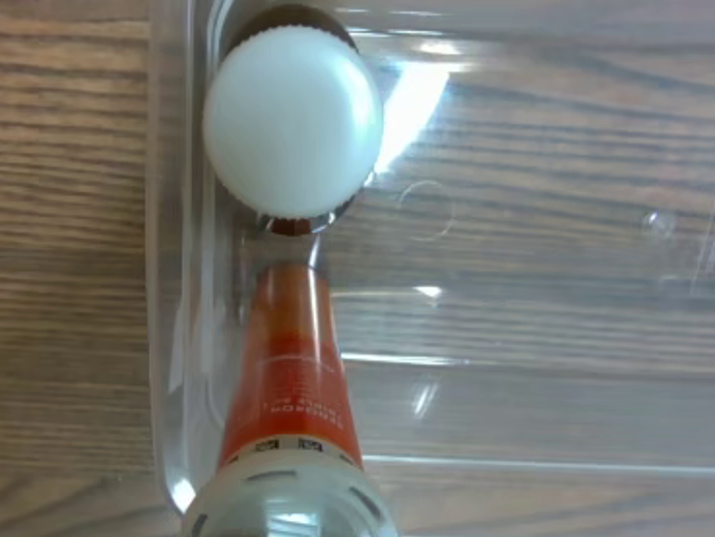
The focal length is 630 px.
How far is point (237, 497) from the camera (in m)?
0.09
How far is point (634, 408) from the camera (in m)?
0.25
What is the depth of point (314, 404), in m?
0.11
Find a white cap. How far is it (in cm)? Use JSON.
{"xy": [293, 103], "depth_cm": 9.7}
